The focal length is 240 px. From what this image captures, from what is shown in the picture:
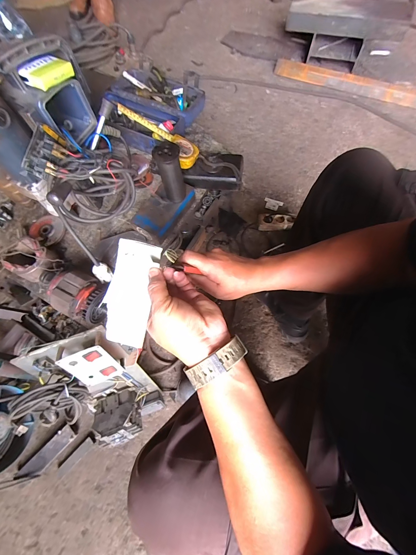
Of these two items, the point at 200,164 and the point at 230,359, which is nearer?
the point at 230,359

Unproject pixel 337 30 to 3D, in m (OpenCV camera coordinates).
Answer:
(0.593, -1.136, 1.121)

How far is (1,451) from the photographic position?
25.13 inches

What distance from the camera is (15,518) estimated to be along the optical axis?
650 millimetres

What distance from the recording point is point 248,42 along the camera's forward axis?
132.3 centimetres

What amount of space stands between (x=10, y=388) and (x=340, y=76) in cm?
178.2

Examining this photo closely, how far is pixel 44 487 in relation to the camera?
0.67 meters

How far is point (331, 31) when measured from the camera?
1126mm

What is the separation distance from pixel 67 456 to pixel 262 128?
1.43m

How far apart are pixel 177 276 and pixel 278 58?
1.51 m

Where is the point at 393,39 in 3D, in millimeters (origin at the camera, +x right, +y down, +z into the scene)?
(872, -1116, 1145)

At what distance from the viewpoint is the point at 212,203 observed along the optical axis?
65.1 centimetres

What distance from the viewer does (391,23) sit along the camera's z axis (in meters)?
1.09

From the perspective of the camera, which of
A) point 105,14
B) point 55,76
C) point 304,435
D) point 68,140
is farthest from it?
point 105,14

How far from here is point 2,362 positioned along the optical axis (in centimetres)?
47.6

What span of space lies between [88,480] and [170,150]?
877 mm

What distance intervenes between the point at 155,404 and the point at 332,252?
0.62 meters

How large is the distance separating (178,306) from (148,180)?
20.35 inches

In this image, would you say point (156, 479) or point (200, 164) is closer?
point (156, 479)

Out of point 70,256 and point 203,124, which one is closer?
point 70,256

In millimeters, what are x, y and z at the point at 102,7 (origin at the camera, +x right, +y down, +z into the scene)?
(-567, -1450, 1312)

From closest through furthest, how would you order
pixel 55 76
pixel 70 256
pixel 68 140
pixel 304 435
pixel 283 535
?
pixel 283 535 → pixel 304 435 → pixel 55 76 → pixel 68 140 → pixel 70 256

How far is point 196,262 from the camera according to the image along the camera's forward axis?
1.184ft
